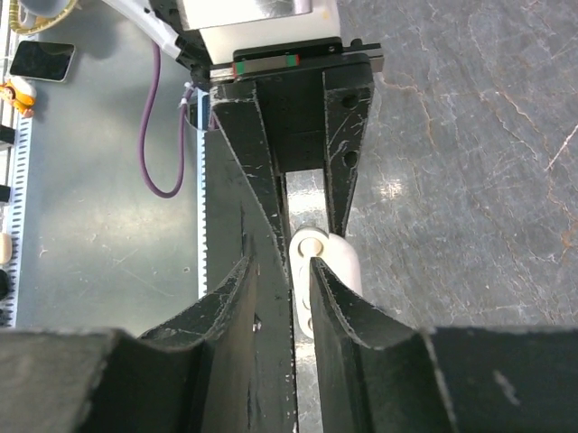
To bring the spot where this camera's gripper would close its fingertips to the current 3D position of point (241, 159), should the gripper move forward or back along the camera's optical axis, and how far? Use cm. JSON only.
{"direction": "forward", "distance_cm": 2.7}

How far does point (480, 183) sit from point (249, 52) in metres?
0.332

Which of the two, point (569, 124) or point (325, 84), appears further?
point (569, 124)

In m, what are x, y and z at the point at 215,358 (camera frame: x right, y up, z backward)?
(-0.013, -0.025, -0.061)

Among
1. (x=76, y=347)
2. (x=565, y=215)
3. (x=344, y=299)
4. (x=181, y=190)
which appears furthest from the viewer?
(x=181, y=190)

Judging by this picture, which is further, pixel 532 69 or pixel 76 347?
pixel 532 69

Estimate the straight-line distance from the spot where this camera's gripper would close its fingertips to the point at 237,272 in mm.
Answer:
30

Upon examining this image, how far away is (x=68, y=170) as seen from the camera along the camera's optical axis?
0.584 metres

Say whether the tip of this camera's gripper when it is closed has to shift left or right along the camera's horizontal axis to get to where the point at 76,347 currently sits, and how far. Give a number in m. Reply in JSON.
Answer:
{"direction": "left", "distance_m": 0.018}

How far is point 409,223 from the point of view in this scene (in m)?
0.408

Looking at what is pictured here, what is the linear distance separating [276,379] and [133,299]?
236 millimetres

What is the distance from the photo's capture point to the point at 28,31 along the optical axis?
2.014 ft

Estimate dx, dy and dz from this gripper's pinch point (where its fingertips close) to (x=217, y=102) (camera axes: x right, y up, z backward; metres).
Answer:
(-0.028, 0.070, -0.002)

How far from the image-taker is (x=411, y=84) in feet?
1.415

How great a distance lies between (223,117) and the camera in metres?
0.157

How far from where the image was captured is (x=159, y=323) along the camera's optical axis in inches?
19.12

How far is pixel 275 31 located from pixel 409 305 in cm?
33.5

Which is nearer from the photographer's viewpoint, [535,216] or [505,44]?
[535,216]

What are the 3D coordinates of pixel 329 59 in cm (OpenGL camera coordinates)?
(1.8, 6.8, -15.3)

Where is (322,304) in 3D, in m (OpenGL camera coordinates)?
(0.010, -0.025, -0.099)

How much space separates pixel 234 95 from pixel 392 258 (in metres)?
0.310

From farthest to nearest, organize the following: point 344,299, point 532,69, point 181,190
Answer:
point 181,190 → point 532,69 → point 344,299

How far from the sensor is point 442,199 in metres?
0.400

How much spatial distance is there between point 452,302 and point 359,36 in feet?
1.151

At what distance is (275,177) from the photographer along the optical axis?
18.9cm

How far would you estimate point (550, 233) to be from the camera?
0.363 meters

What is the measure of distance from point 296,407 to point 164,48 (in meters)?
0.424
